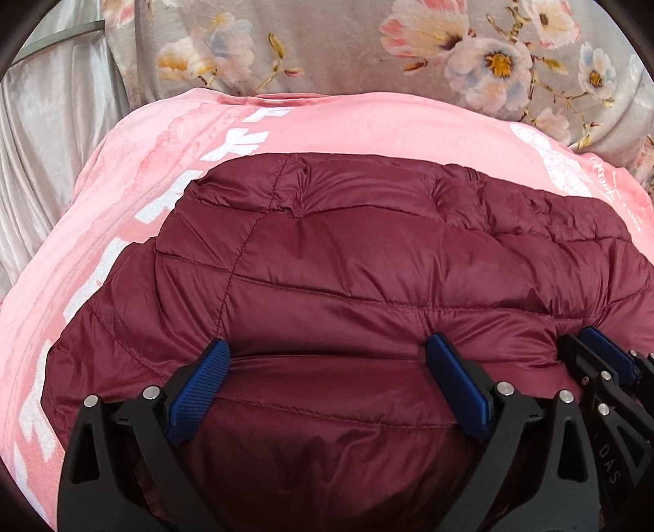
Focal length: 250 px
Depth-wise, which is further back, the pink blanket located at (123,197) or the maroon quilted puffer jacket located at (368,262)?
the pink blanket
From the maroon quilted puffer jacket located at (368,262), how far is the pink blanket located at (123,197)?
16.2 inches
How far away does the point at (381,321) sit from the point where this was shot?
4.0 inches
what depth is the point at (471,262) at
4.3 inches
